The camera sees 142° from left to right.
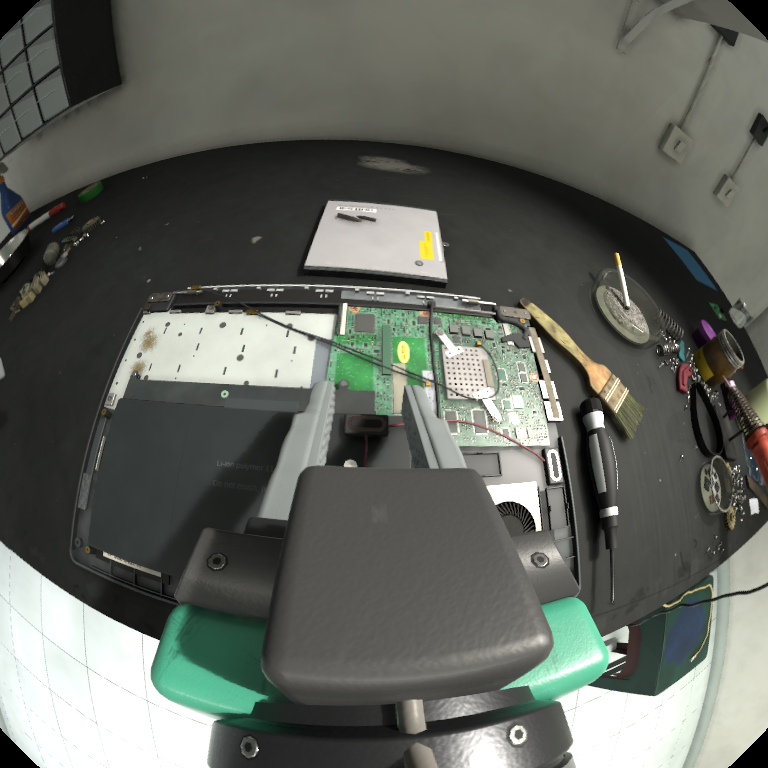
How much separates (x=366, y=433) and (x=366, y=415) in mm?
11

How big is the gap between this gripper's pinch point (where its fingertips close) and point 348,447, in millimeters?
32

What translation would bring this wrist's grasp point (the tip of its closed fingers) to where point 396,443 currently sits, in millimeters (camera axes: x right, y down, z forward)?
(16, 28, 11)

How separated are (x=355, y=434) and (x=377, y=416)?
1.7cm

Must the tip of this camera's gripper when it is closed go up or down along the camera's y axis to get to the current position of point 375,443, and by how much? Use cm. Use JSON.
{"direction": "down", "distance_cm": 2.7}

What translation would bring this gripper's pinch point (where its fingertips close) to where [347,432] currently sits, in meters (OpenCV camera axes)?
(-0.012, 0.020, 0.006)

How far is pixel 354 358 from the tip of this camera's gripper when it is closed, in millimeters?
49

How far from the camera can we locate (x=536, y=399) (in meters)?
0.207

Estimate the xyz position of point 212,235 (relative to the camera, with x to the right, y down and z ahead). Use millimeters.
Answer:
(-194, -168, 287)

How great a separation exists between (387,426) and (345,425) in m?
0.024

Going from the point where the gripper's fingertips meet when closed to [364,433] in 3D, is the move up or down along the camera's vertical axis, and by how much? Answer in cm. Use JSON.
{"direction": "down", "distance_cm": 2.1}

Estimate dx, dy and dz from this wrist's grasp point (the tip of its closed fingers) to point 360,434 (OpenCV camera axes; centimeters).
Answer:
(-0.5, 2.2, 0.8)

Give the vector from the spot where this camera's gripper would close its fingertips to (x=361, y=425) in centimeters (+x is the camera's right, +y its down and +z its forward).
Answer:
(-0.5, 1.7, 0.9)

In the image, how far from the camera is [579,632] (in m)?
0.036

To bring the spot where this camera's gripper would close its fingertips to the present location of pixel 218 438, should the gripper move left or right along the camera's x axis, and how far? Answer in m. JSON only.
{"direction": "left", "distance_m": 0.092}

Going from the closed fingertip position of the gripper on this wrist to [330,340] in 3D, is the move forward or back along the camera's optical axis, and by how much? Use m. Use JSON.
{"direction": "forward", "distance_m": 0.045}

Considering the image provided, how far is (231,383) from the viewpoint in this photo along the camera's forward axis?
194mm

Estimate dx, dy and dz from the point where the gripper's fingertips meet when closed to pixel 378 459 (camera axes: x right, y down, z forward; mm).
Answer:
(5, 36, 5)

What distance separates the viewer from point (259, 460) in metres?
0.165

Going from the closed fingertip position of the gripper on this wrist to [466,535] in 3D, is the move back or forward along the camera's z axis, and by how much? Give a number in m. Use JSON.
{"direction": "back", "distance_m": 0.131}
